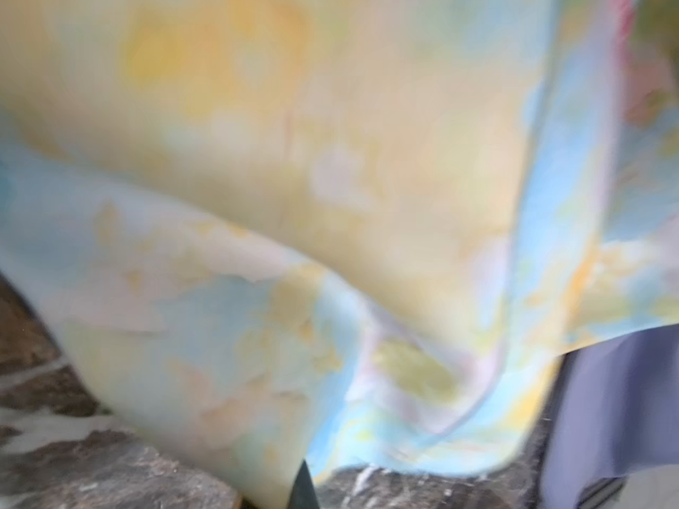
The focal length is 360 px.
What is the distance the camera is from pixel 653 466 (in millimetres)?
382

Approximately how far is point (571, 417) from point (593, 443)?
87 mm

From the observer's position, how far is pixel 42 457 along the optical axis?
0.075 m

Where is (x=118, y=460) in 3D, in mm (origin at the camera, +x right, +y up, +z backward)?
(-62, -54, -88)

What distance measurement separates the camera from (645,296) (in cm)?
15.9

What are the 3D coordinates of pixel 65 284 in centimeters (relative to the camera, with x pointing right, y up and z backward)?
(-6.1, -0.6, -7.0)

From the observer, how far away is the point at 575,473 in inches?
13.58

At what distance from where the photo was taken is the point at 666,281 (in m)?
0.155

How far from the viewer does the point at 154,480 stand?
0.097 m

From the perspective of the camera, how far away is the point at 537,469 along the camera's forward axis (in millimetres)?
322

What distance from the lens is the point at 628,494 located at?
1.881 ft

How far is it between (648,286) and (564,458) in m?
0.227

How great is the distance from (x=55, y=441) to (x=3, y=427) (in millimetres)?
12

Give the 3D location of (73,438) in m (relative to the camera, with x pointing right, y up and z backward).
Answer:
(-0.068, -0.044, -0.079)

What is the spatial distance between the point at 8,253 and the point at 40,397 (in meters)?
0.034

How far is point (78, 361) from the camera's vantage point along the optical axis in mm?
75
